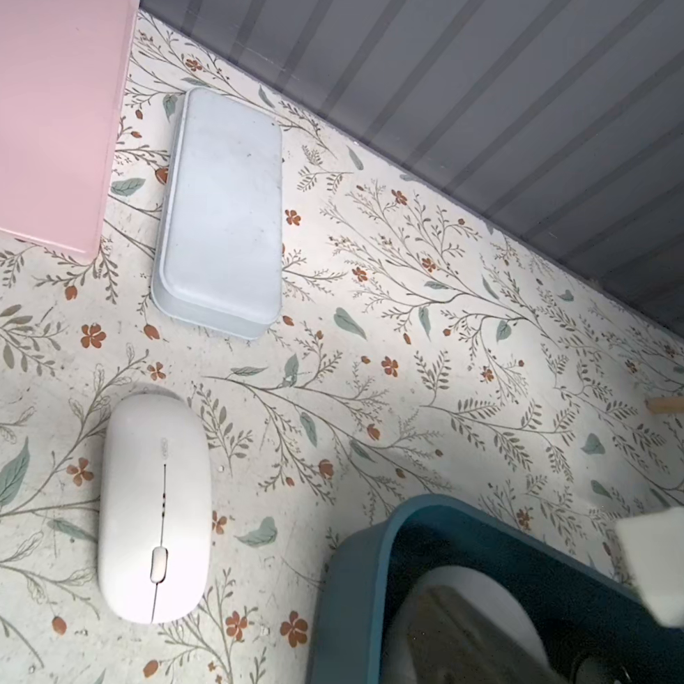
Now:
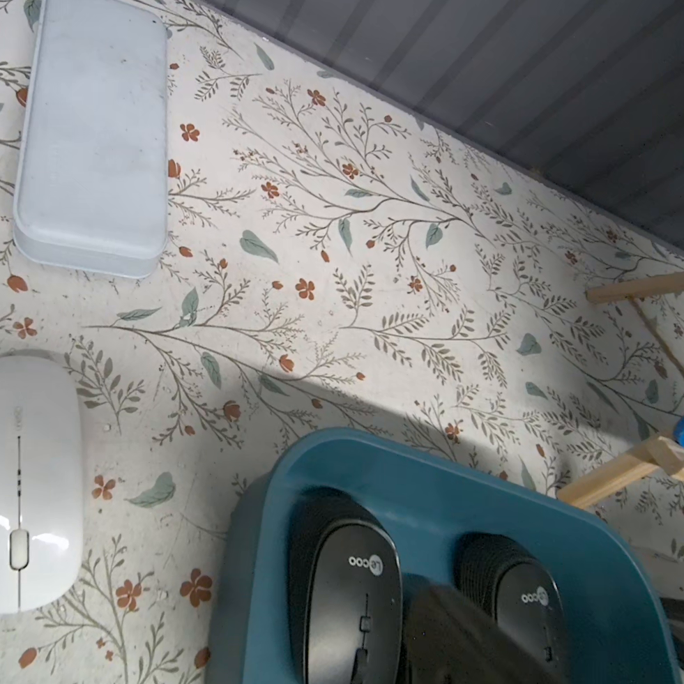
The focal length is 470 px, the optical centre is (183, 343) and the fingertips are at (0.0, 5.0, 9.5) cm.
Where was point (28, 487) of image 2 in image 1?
[170, 510]
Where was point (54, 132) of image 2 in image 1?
[193, 208]
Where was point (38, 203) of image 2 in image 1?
[179, 266]
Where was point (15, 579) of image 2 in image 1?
[152, 591]
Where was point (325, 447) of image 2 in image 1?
[430, 511]
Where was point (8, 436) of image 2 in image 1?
[155, 462]
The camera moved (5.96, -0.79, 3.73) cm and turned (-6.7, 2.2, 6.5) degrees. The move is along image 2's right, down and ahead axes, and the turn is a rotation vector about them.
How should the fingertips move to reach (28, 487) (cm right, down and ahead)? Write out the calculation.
In image 1: (170, 510)
Lens distortion: small
Corrected for the turn = (170, 510) rotated by (6.7, -2.2, -6.5) degrees = (168, 452)
Shift in x = 168 - 28 = 140 px
Pixels from centre = 168 - 183 = -15 px
Depth = (focal length * move right - pixels from centre * move ahead) / shift = (470 * 5.96 - (-15) * 3.73) / 140 = (2801.2 - (-55.95)) / 140 = 2857.15 / 140 = 20.4 cm
Right of the camera: about -6.7 cm
Down from the camera: about 5.8 cm
Offset = (right, down, depth) - fingertips = (-6.7, 5.8, 20.4) - (0.0, 5.0, 9.5) = (-6.7, 0.8, 10.9) cm
Between the fingers? no
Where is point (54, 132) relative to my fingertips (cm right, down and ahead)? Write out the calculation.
In image 1: (193, 208)
Lens distortion: small
Corrected for the turn = (193, 208) rotated by (6.7, -2.2, -6.5) degrees = (156, 147)
Shift in x = 156 - 54 = 102 px
Pixels from centre = 156 - 183 = -27 px
Depth = (focal length * move right - pixels from centre * move ahead) / shift = (470 * 5.96 - (-27) * 3.73) / 102 = (2801.2 - (-100.71)) / 102 = 2901.91 / 102 = 28.5 cm
Right of the camera: about -7.8 cm
Down from the camera: about -12.0 cm
Offset = (right, down, depth) - fingertips = (-7.8, -12.0, 28.5) - (0.0, 5.0, 9.5) = (-7.8, -17.0, 19.0) cm
Between the fingers? no
